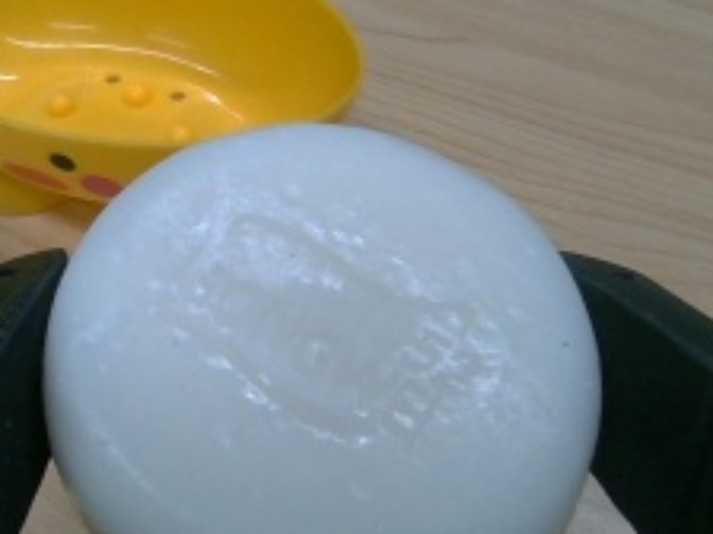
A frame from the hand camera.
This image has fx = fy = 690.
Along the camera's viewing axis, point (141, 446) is 6.8 centimetres out.
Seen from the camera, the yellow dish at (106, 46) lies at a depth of 19.1 centimetres.
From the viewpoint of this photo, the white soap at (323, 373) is 7.1 centimetres away.
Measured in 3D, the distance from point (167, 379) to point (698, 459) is 5.5 centimetres.
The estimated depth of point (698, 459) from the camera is 7.6 centimetres.
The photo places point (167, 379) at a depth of 7.0 centimetres.
